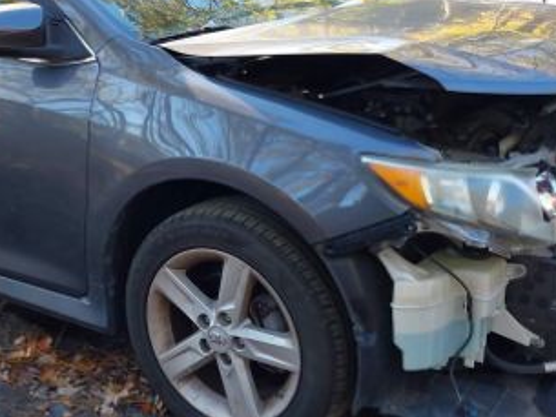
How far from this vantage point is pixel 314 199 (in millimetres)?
2597

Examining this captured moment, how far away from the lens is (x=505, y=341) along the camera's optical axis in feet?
9.30

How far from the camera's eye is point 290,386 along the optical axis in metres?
2.78

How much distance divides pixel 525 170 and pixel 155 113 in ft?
3.53

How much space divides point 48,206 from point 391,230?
3.92 feet

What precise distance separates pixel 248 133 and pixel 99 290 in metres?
0.80

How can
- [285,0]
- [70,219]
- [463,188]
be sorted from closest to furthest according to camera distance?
[463,188] < [70,219] < [285,0]

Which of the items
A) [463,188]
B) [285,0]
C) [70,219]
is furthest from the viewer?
[285,0]

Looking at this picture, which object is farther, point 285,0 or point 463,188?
point 285,0

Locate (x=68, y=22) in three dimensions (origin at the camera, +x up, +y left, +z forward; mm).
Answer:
(614, 691, 3033)

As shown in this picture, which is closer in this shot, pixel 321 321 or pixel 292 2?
pixel 321 321

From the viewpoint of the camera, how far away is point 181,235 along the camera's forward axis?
2.82m

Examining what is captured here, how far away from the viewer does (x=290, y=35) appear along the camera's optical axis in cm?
302

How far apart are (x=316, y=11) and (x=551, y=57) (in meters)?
0.99

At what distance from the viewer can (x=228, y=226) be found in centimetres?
273

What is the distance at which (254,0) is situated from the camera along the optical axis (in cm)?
357

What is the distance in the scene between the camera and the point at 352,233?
2553 millimetres

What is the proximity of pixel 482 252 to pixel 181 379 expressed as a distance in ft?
3.36

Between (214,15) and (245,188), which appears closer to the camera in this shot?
(245,188)

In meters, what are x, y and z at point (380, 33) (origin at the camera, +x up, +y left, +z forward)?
(0.56, -0.33, 3.03)

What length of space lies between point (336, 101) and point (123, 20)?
0.76 m

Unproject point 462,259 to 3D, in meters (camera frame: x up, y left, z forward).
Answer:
(-0.14, -0.50, 2.66)

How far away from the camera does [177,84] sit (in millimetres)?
2842
